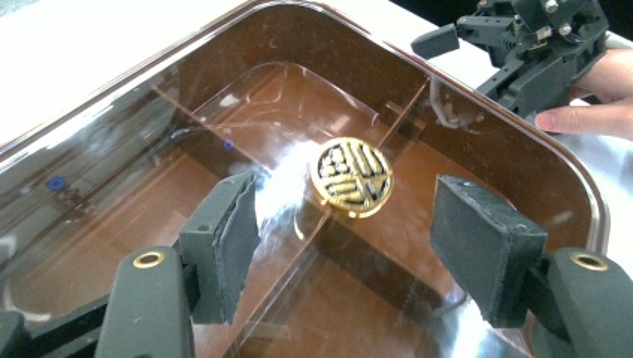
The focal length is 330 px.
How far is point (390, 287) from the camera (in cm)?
19.5
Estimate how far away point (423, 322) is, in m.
0.190
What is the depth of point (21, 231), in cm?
16.4
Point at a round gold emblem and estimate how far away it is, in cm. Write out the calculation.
Location: (351, 178)
Opposite edges: (312, 159), (390, 193)
Span in pixels = √((390 - 312)² + (193 - 159)²) = 85 px
True span ≈ 3.2 cm
Depth = focal length × true span / span in pixels = 330 × 3.2 / 85 = 12.4 cm
